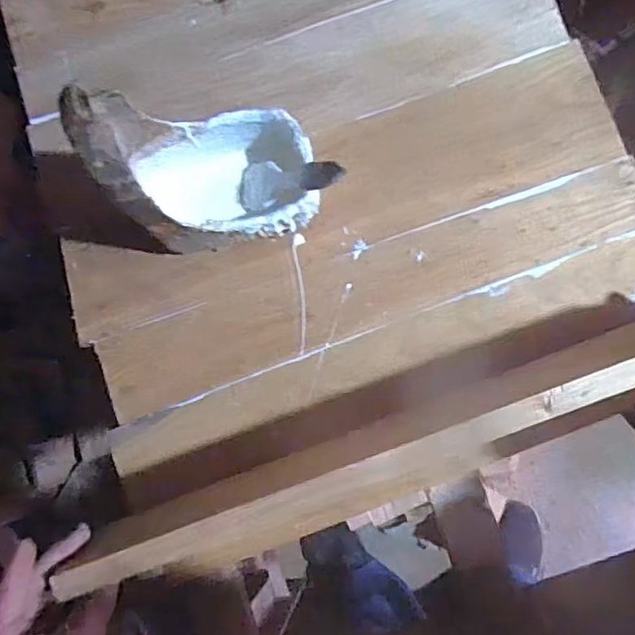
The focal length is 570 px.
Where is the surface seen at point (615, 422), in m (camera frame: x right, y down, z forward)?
(0.652, 0.230, 1.247)

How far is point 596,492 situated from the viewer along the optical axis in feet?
4.053

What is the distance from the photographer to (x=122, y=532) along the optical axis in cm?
46.3

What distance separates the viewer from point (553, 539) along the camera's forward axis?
3.965 feet

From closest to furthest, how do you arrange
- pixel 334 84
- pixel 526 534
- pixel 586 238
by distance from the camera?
pixel 586 238 → pixel 334 84 → pixel 526 534

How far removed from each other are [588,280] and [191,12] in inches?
19.38

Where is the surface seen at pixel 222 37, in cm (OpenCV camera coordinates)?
(-10.2, -30.0, 61.6)

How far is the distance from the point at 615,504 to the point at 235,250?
1096 mm

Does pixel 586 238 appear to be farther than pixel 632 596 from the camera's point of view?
No

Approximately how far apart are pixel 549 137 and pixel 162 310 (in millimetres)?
413

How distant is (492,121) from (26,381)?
1.196 m

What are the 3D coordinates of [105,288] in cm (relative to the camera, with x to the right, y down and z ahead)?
(-21.2, -2.9, 57.7)

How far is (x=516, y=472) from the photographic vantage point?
122.0cm

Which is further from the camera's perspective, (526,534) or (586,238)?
(526,534)

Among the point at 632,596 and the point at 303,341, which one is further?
the point at 632,596

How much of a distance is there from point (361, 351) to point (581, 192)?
25.8 cm

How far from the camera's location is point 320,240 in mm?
564

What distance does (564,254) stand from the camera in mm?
537

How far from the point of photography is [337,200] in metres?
0.567

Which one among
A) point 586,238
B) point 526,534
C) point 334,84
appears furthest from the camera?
point 526,534

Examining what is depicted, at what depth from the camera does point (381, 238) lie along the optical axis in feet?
1.829

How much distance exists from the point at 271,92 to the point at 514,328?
0.346 meters

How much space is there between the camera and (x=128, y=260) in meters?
0.573
